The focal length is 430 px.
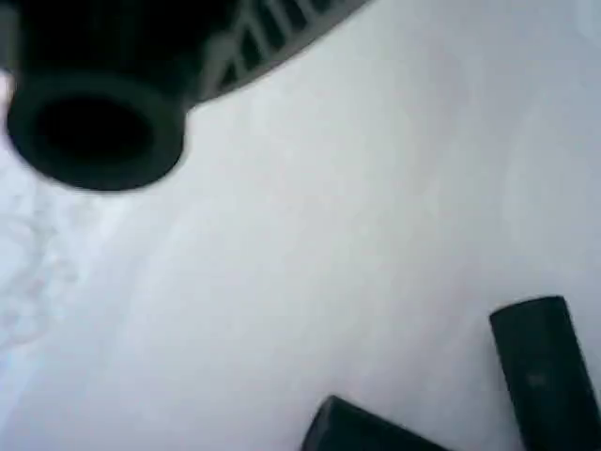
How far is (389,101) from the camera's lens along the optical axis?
0.21m

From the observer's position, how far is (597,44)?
0.668 feet

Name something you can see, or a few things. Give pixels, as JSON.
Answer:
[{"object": "black tubular sleeve", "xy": [95, 131]}]
